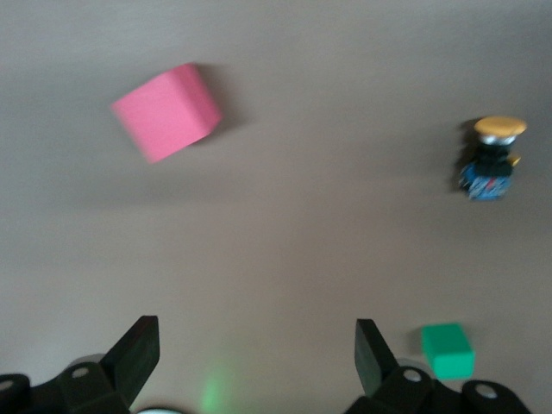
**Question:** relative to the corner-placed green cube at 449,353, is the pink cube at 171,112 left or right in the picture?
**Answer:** left

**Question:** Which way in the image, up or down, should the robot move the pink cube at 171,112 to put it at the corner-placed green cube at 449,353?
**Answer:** down

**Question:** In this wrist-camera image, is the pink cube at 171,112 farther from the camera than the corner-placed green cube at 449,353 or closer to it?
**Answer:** closer

